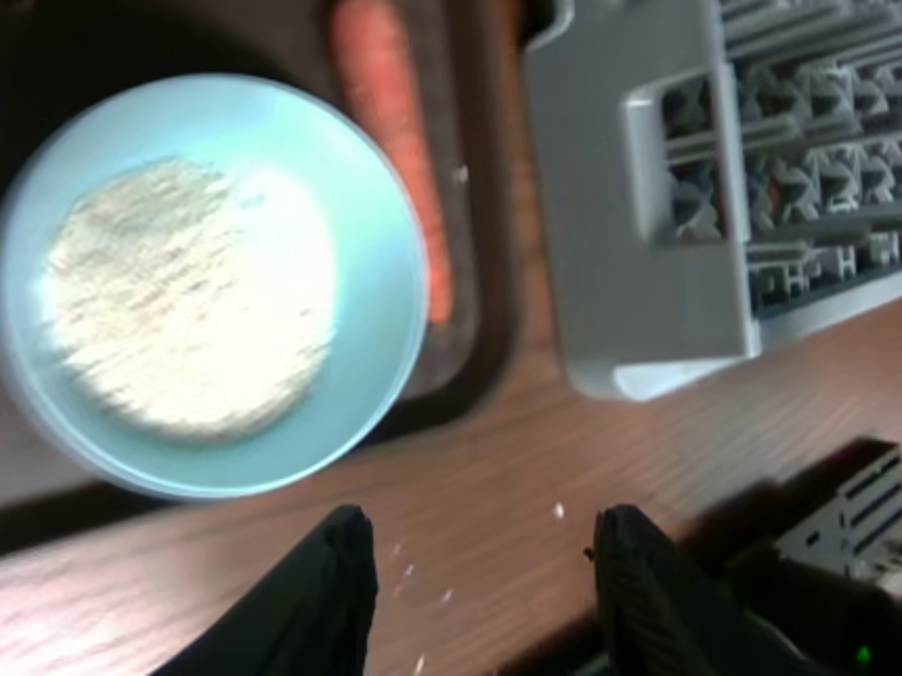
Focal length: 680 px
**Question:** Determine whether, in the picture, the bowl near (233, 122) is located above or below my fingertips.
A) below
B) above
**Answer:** B

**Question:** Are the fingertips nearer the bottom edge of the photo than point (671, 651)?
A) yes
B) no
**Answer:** B

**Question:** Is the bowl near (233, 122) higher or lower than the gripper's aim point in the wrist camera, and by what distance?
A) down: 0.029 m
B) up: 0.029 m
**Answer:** B

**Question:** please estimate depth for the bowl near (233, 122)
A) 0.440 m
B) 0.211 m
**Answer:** B

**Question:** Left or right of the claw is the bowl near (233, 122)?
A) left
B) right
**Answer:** A

